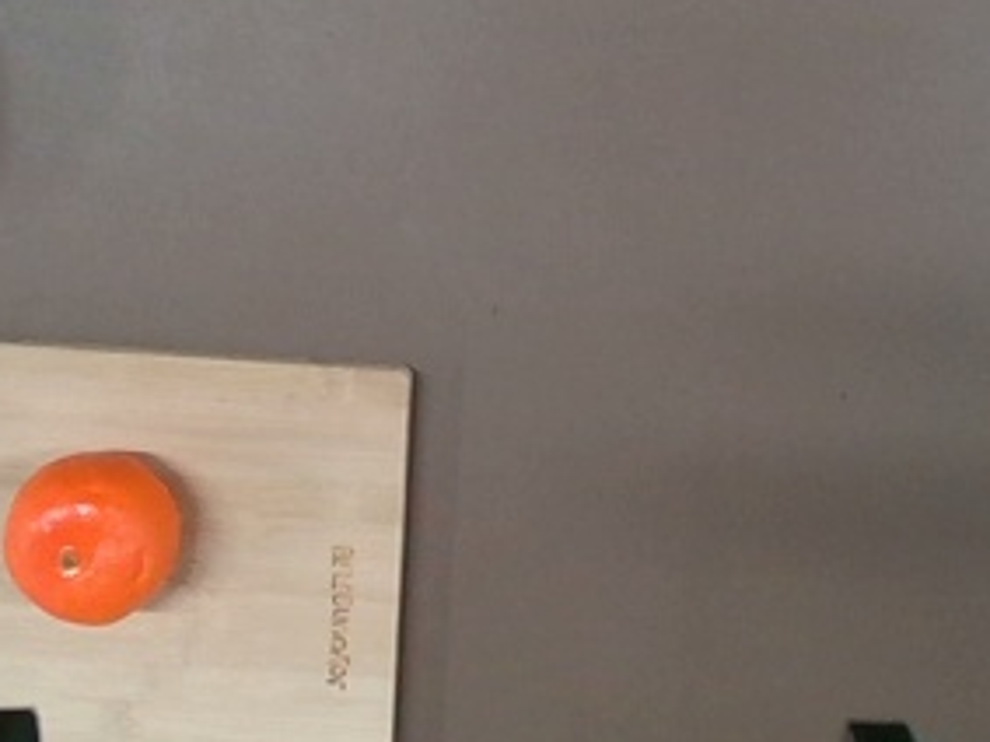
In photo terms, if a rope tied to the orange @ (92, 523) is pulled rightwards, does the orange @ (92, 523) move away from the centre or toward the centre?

Toward the centre

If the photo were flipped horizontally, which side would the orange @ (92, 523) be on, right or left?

Right

